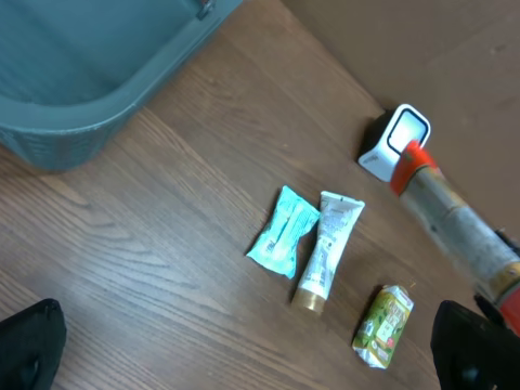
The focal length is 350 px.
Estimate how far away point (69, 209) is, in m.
0.446
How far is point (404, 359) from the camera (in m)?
0.633
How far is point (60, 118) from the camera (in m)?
0.268
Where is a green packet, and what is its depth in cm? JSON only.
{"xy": [380, 329], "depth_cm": 56.9}
